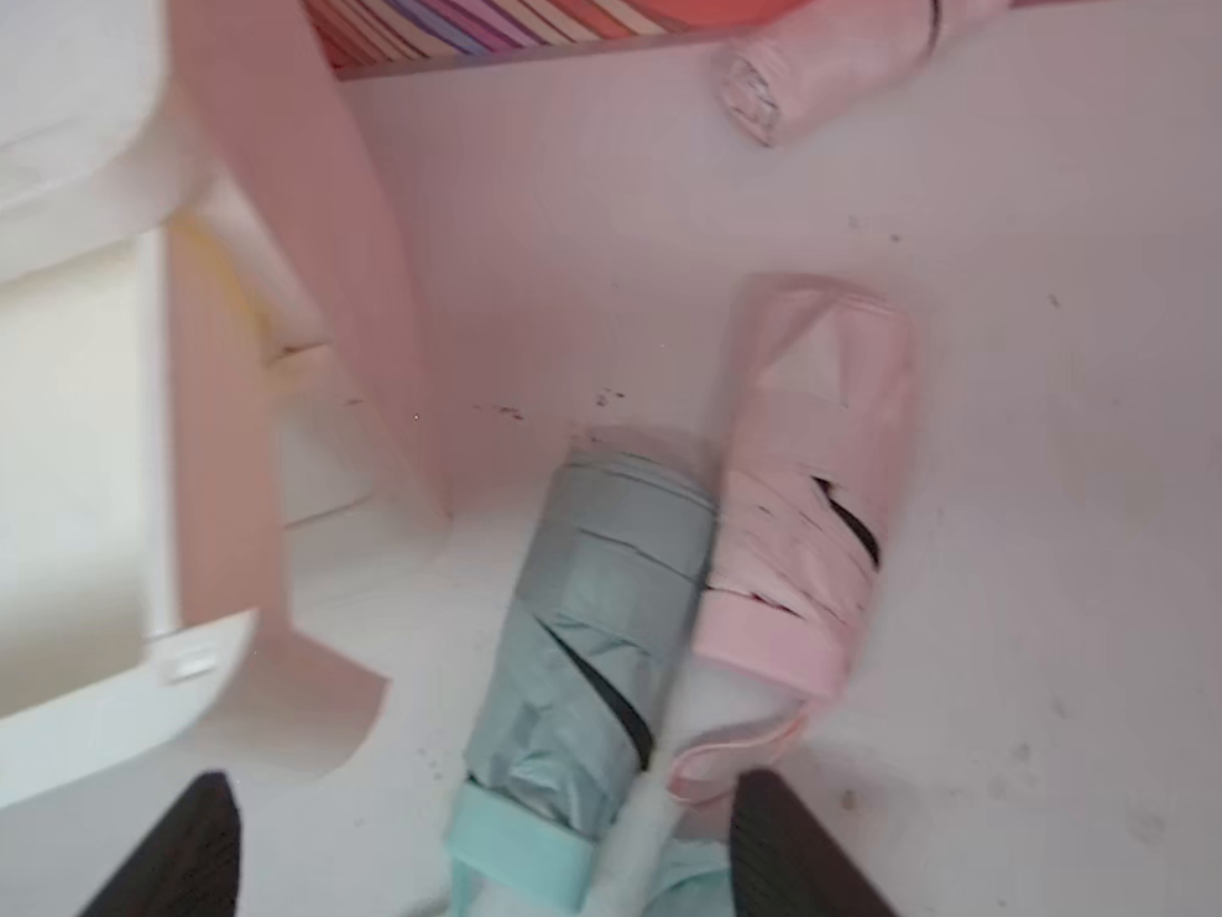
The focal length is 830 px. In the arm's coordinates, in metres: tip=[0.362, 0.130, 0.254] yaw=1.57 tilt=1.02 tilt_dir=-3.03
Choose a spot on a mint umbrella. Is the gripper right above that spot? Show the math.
Mint umbrella: pixel (586, 628)
Spot straight below the gripper: (625, 867)
Error right in the picture ≈ -0.007 m
Error up in the picture ≈ 0.073 m
Picture right, in the arm's axes = (cos(yaw), sin(yaw)) = (cos(1.57), sin(1.57)) = (0.001, 1.000)
Picture up, in the arm's axes = (-sin(yaw), cos(yaw)) = (-1.000, 0.001)
Move = error right * picture right + error up * picture up = -0.007 * (0.001, 1.000) + 0.073 * (-1.000, 0.001) = (-0.073, -0.007) m
Target = tip + move = (0.362, 0.130) + (-0.073, -0.007) = (0.289, 0.123) m
Length of the move = sqrt((-0.073)^2 + (-0.007)^2) = 0.073 m
Lined up (within 0.02 m)? 0.073 >= 0.02, so no
